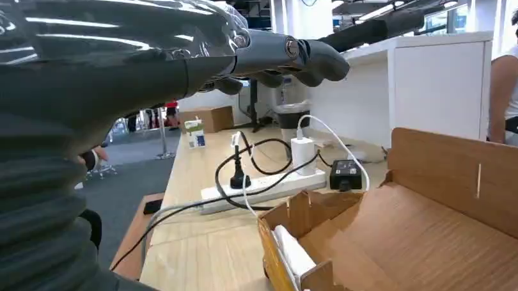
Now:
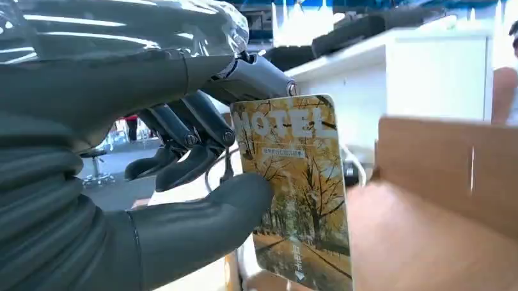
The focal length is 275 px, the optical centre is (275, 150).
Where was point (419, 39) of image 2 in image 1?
[420, 46]
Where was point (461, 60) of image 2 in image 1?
[460, 62]
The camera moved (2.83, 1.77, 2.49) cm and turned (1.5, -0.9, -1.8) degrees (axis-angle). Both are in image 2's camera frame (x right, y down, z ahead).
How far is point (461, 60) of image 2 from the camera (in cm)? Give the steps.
In image 1: (460, 62)
Lens distortion: small
Without the rotation = (460, 62) rotated by (-1.5, 0.9, 1.8) degrees = (467, 75)
Disparity in y = 75 - 60 = 15 px
Pixels from centre = 75 - 150 = -75 px
Depth = (focal length * move down - pixels from centre * move ahead) / disparity = (275 * 1.77 - (-75) * 2.49) / 15 = (486.75 - (-186.75)) / 15 = 673.5 / 15 = 44.9 cm
